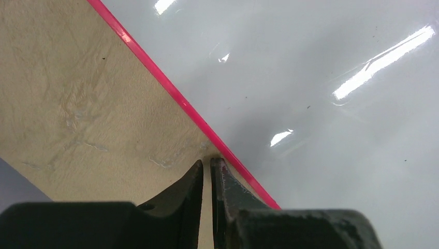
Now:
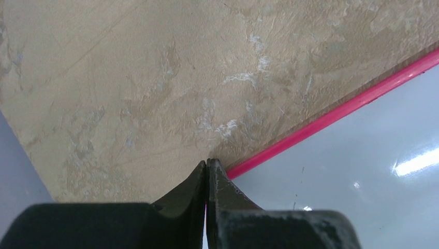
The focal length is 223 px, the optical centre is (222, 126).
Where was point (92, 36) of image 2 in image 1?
out of view
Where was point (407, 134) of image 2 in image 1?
out of view
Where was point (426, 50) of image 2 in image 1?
out of view
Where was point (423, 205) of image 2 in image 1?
out of view
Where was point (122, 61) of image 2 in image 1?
out of view
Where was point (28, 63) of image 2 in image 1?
out of view
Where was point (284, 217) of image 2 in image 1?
on the gripper
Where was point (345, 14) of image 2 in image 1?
out of view
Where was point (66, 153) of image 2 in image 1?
out of view
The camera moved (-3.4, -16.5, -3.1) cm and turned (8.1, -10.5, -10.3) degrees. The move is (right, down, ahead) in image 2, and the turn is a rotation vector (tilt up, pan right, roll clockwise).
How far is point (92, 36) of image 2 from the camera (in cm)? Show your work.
Same point in image 1: out of view, so can't triangulate
Estimated depth ~ 16.9 cm
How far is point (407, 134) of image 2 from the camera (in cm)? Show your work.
Same point in image 1: out of view, so can't triangulate
Estimated depth ~ 11.1 cm
